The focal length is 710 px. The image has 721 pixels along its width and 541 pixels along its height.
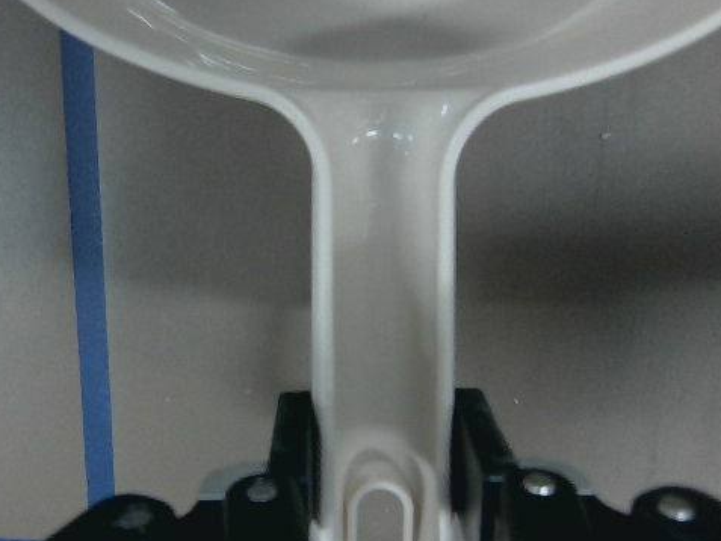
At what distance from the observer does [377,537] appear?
0.23 m

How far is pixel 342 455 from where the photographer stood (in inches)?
6.15

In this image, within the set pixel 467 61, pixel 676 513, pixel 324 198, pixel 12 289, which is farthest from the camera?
pixel 12 289

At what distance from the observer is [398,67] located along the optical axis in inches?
8.02

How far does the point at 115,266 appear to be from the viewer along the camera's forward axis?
22.4 cm

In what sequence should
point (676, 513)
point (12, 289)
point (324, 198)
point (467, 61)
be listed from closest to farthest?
point (676, 513) → point (324, 198) → point (467, 61) → point (12, 289)

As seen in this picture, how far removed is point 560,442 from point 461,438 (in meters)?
0.12

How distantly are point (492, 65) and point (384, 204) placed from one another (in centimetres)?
7.1

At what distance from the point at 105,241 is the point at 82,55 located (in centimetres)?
5.7

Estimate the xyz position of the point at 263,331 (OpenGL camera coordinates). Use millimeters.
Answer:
(-32, -20, -230)

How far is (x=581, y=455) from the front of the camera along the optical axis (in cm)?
24.4

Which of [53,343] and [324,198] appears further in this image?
[53,343]

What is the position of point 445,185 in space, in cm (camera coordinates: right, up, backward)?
(1.9, 1.9, -15.6)

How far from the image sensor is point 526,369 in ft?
0.77

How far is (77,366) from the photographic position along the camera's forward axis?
0.23 m

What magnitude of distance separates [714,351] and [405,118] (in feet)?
0.47

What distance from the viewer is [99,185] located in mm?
217

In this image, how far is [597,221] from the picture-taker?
224mm

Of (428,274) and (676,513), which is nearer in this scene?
(676,513)

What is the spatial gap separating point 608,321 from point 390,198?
109 millimetres

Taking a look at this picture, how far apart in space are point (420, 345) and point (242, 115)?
0.10m

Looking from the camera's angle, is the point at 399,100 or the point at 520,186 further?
the point at 520,186

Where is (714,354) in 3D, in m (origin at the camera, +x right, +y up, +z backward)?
(0.115, -0.027, -0.236)
